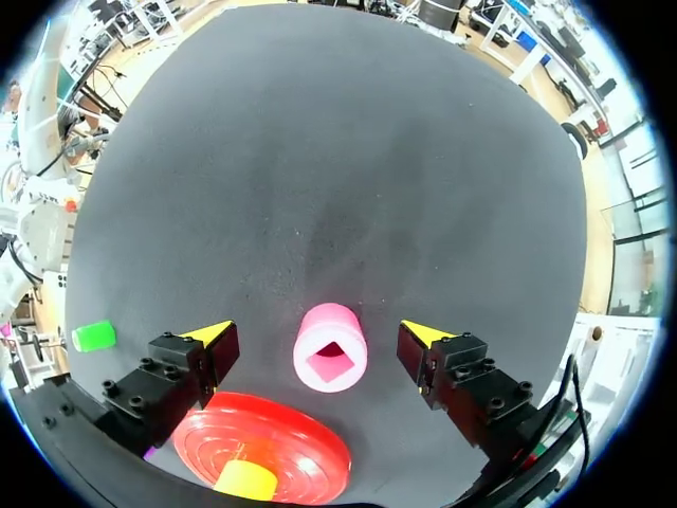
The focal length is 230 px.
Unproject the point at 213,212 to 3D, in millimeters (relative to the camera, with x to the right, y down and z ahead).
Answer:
(-85, -27, 153)

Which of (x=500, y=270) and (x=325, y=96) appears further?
(x=325, y=96)

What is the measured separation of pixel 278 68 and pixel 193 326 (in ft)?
0.811

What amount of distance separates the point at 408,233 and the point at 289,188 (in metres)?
0.088

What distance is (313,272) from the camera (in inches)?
5.74

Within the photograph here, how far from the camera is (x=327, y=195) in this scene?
5.93 inches

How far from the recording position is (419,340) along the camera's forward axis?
0.082m

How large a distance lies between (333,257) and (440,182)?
0.324 feet

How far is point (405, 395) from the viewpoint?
13.3cm

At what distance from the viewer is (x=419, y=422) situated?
129 millimetres

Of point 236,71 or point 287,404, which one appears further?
point 236,71

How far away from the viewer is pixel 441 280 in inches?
5.56

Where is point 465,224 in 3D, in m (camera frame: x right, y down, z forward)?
(0.105, -0.017, 0.144)

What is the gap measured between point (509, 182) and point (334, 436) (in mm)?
262

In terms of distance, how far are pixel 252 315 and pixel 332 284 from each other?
6.0cm

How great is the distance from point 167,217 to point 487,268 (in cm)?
26.2

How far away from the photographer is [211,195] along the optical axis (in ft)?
0.507

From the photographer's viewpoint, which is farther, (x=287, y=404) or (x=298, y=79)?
(x=298, y=79)

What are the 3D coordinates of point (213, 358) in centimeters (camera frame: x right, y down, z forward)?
(-4.6, 4.6, 7.5)

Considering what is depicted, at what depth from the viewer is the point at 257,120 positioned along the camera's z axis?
0.524 feet

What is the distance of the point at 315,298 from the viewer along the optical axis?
0.473 ft
